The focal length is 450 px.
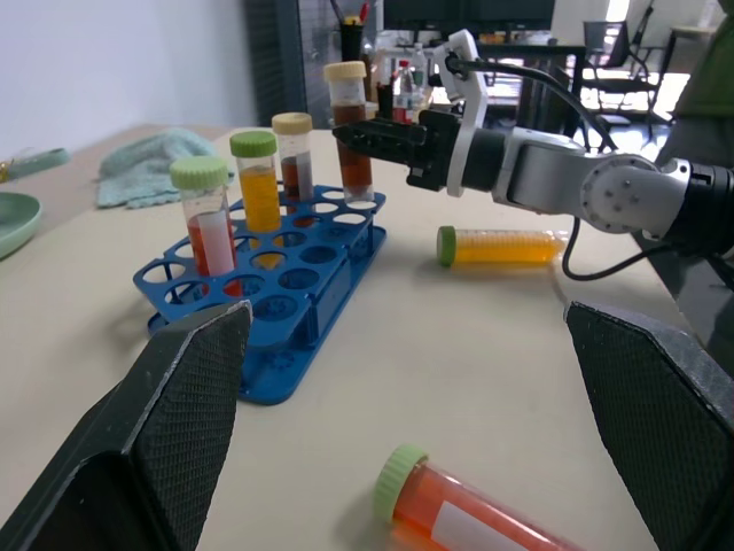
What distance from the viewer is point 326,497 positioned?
8.42 inches

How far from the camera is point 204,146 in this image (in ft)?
2.032

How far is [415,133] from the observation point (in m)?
0.346

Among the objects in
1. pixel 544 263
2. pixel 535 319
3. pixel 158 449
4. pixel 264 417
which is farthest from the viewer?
pixel 544 263

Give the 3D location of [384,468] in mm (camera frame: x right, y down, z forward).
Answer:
(8, 81, 194)

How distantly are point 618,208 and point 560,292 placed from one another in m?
0.079

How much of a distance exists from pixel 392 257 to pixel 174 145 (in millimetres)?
366

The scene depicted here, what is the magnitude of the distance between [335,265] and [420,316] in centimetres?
7.5

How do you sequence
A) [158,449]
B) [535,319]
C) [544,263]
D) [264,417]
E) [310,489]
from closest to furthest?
[158,449] → [310,489] → [264,417] → [535,319] → [544,263]

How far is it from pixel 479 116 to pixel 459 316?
152 millimetres

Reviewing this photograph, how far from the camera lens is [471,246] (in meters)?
0.393

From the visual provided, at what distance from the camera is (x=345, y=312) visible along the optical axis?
0.344 metres

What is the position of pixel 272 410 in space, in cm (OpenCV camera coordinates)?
(-5.5, 7.5, 26.1)

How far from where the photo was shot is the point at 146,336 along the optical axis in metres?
0.318

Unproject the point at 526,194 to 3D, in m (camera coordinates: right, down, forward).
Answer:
(0.120, -0.064, 0.341)

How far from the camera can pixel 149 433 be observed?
0.060m

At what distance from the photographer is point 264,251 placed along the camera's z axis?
1.090 feet

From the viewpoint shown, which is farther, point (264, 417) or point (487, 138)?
point (487, 138)

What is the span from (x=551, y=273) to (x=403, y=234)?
0.144 m

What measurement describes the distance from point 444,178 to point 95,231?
1.201 ft

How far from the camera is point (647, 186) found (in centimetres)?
30.6

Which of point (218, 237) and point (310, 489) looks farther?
point (218, 237)

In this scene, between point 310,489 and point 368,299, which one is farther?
point 368,299
